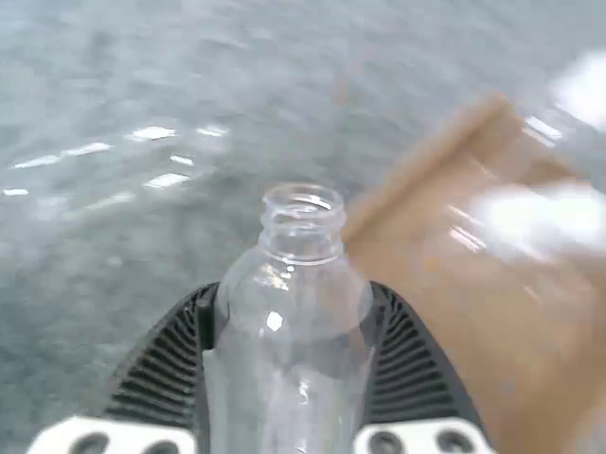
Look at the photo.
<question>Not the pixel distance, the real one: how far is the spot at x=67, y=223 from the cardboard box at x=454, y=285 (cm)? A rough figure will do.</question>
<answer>24</answer>
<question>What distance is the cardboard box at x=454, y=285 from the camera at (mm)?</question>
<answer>276</answer>
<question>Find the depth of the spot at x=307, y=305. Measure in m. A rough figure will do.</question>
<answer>0.12</answer>
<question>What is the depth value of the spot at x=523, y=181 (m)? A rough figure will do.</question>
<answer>0.30</answer>
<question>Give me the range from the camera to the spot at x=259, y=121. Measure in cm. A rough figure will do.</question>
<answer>28</answer>
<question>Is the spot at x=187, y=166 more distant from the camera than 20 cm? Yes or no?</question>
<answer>yes</answer>
